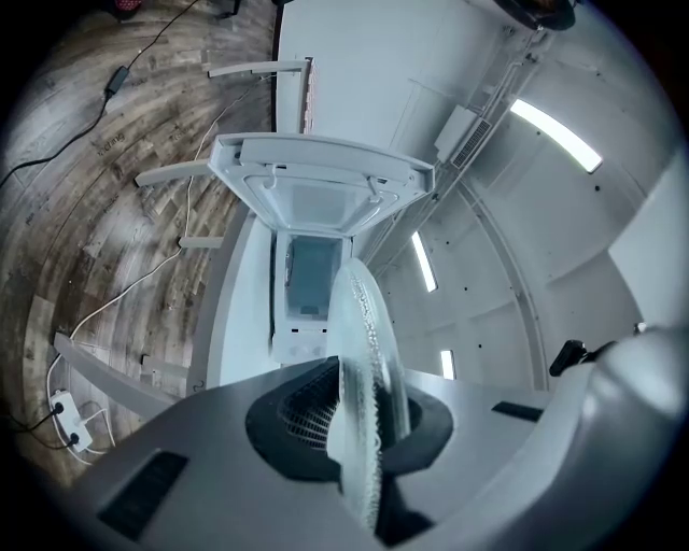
Where in the image can you see the turntable plate? <365, 378>
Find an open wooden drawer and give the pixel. Not in the image
